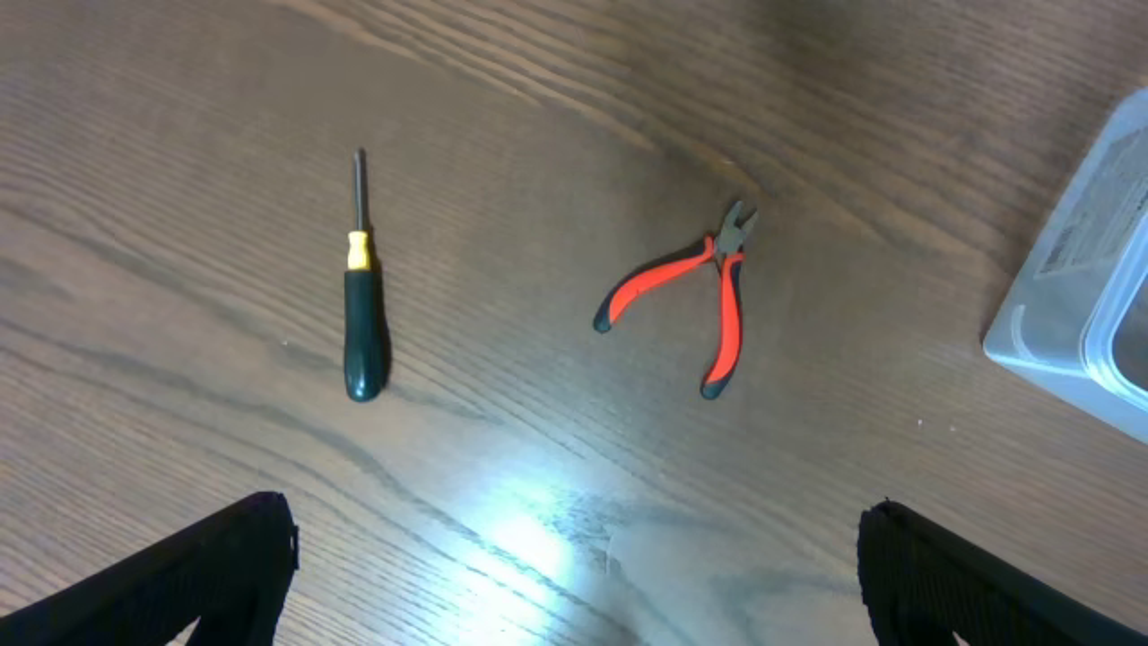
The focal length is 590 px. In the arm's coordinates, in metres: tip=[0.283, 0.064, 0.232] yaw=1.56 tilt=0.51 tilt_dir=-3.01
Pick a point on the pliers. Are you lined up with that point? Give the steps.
Pliers: at (720, 250)
Spot straight below the gripper: (609, 403)
Offset right in the image ≈ 0.062 m
Offset up in the image ≈ 0.088 m
Image right, in the arm's axes = (cos(yaw), sin(yaw)) = (cos(1.56), sin(1.56)) = (0.011, 1.000)
Image up, in the arm's axes = (-sin(yaw), cos(yaw)) = (-1.000, 0.011)
Move = offset right × image right + offset up × image up = 0.062 × (0.011, 1.000) + 0.088 × (-1.000, 0.011) = (-0.087, 0.063) m
Goal = tip + move = (0.283, 0.064) + (-0.087, 0.063) = (0.196, 0.127) m
Distance to move = √((-0.087)² + 0.063²) = 0.107 m
Lined up (within 0.02 m)? 0.107 ≥ 0.02, so no
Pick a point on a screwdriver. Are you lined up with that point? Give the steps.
Screwdriver: at (365, 365)
Spot straight below the gripper: (609, 403)
Offset right in the image ≈ -0.140 m
Offset up in the image ≈ 0.021 m
Image right, in the arm's axes = (cos(yaw), sin(yaw)) = (cos(1.56), sin(1.56)) = (0.011, 1.000)
Image up, in the arm's axes = (-sin(yaw), cos(yaw)) = (-1.000, 0.011)
Move = offset right × image right + offset up × image up = -0.140 × (0.011, 1.000) + 0.021 × (-1.000, 0.011) = (-0.023, -0.140) m
Goal = tip + move = (0.283, 0.064) + (-0.023, -0.140) = (0.260, -0.076) m
Distance to move = √((-0.023)² + (-0.140)²) = 0.142 m
Lined up (within 0.02 m)? 0.142 ≥ 0.02, so no
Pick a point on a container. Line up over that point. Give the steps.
Container: at (1066, 338)
Spot straight below the gripper: (609, 403)
Offset right in the image ≈ 0.198 m
Offset up in the image ≈ 0.037 m
Image right, in the arm's axes = (cos(yaw), sin(yaw)) = (cos(1.56), sin(1.56)) = (0.011, 1.000)
Image up, in the arm's axes = (-sin(yaw), cos(yaw)) = (-1.000, 0.011)
Move = offset right × image right + offset up × image up = 0.198 × (0.011, 1.000) + 0.037 × (-1.000, 0.011) = (-0.035, 0.198) m
Goal = tip + move = (0.283, 0.064) + (-0.035, 0.198) = (0.248, 0.262) m
Distance to move = √((-0.035)² + 0.198²) = 0.201 m
Lined up to begin with (within 0.02 m)? 0.201 ≥ 0.02, so no
